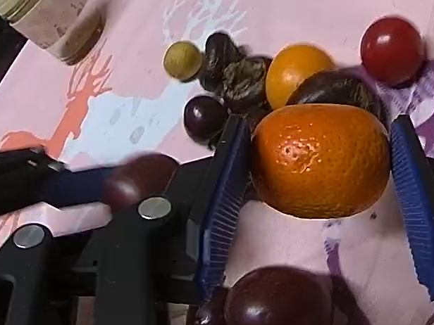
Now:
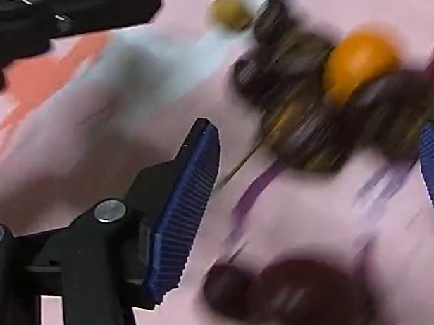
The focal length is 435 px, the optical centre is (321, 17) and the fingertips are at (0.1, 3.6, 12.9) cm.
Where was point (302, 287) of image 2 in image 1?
[273, 301]
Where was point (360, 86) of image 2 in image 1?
[293, 99]
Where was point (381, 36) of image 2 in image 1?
[309, 47]
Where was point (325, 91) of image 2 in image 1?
[271, 111]
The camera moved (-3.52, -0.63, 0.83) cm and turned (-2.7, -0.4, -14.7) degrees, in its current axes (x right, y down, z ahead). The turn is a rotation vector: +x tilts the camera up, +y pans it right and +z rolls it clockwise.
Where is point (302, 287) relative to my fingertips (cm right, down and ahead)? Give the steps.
Match in image 1: (273, 301)
Lens distortion: too large to triangulate
Depth by eye ≈ 12.3 cm
Right of the camera ≈ -0.6 cm
Down from the camera ≈ 8.9 cm
From the fingertips = (right, down, depth) − fingertips = (-0.6, 8.9, 12.3) − (0.1, 3.6, 12.9) = (-0.7, 5.3, -0.6) cm
Is that point where the fingertips would close? no
